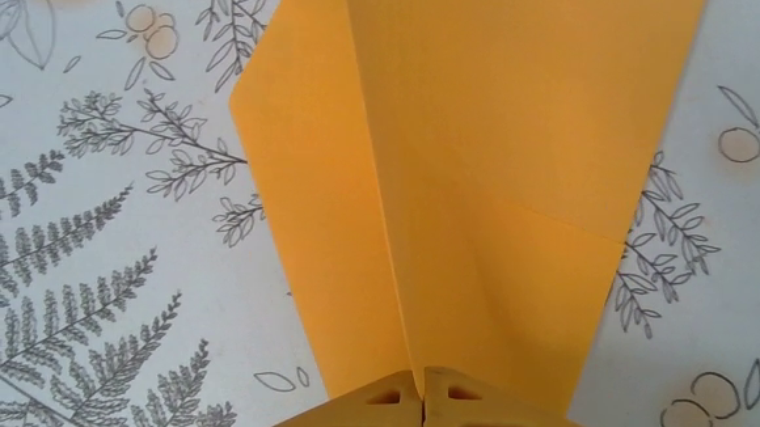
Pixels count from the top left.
<question>if the hand moves 20 millimetres straight ahead, does it still fall short of the orange paper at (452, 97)</question>
<answer>Yes</answer>
<question>How far is the orange paper displaced sideways from the gripper fingers? A rough figure will do.</question>
<answer>Right by 7 millimetres</answer>
<question>wrist camera vertical offset from the gripper axis to the orange paper
A rough figure will do.</question>
<answer>Up by 43 millimetres</answer>
